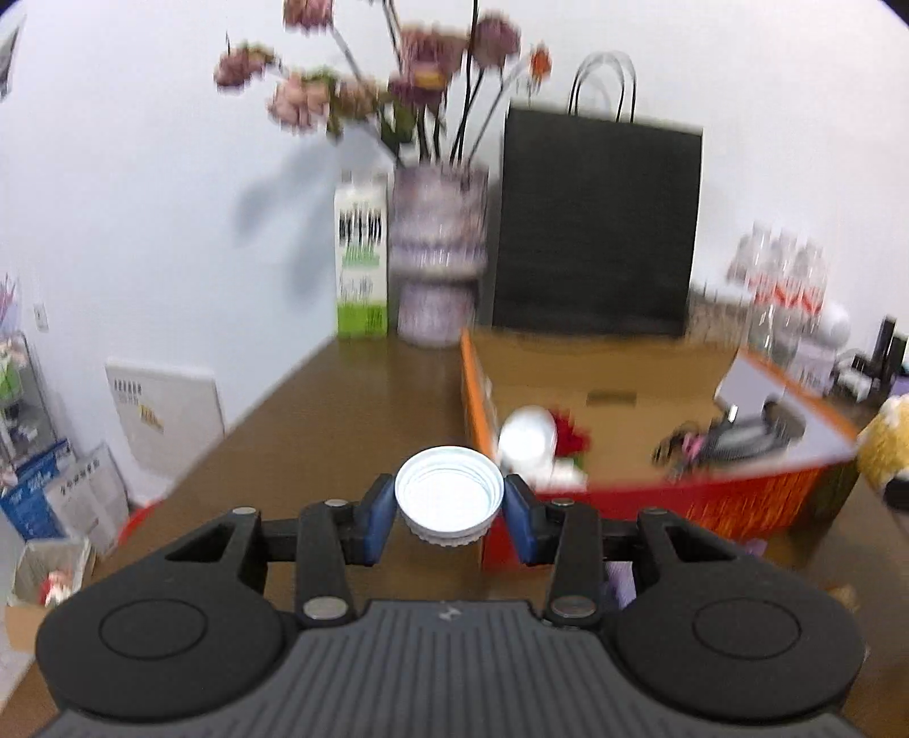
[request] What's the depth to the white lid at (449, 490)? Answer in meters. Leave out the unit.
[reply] 0.136
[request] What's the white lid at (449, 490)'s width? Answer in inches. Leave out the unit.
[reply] 1.4
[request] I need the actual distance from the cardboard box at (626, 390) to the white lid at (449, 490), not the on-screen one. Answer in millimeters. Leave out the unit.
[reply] 344
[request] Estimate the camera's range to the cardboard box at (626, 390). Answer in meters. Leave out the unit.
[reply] 0.424
